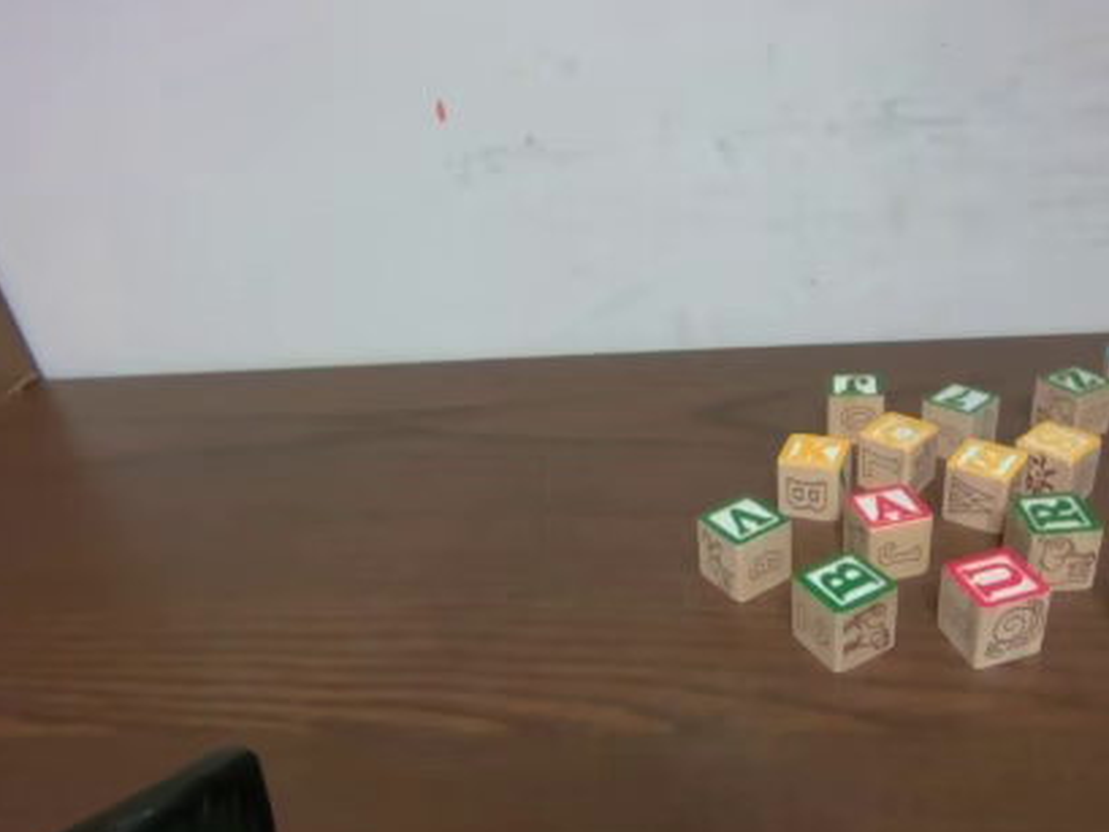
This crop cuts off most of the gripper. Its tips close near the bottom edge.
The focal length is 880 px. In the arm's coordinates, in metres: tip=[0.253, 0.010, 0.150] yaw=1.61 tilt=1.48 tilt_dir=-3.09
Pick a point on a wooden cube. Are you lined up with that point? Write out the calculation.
Wooden cube: pixel (839, 594)
Spot straight below the gripper: below the picture
Error right in the picture ≈ 0.049 m
Error up in the picture ≈ 0.198 m
Picture right, in the arm's axes = (cos(yaw), sin(yaw)) = (cos(1.61), sin(1.61)) = (-0.039, 0.999)
Picture up, in the arm's axes = (-sin(yaw), cos(yaw)) = (-0.999, -0.039)
Move = error right * picture right + error up * picture up = 0.049 * (-0.039, 0.999) + 0.198 * (-0.999, -0.039) = (-0.200, 0.041) m
New position = tip + move = (0.253, 0.010) + (-0.200, 0.041) = (0.053, 0.051) m
Length of the move = sqrt((-0.200)^2 + 0.041^2) = 0.204 m
Lined up (within 0.02 m)? 0.204 >= 0.02, so no
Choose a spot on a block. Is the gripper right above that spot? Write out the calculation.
Block: pixel (991, 584)
Spot straight below the gripper: below the picture
Error right in the picture ≈ 0.105 m
Error up in the picture ≈ 0.200 m
Picture right, in the arm's axes = (cos(yaw), sin(yaw)) = (cos(1.61), sin(1.61)) = (-0.039, 0.999)
Picture up, in the arm's axes = (-sin(yaw), cos(yaw)) = (-0.999, -0.039)
Move = error right * picture right + error up * picture up = 0.105 * (-0.039, 0.999) + 0.200 * (-0.999, -0.039) = (-0.204, 0.097) m
New position = tip + move = (0.253, 0.010) + (-0.204, 0.097) = (0.049, 0.107) m
Length of the move = sqrt((-0.204)^2 + 0.097^2) = 0.226 m
Lined up (within 0.02 m)? 0.226 >= 0.02, so no
